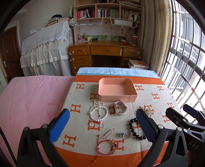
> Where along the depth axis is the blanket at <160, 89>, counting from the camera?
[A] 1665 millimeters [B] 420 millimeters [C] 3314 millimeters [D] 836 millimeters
B
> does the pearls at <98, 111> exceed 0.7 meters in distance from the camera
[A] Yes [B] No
B
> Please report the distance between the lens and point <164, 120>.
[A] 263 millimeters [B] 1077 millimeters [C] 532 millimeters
A
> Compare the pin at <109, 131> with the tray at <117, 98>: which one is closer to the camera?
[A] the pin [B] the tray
A
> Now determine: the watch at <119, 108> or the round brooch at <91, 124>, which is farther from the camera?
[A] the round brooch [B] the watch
B
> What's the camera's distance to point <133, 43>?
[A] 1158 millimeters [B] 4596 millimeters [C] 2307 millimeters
A
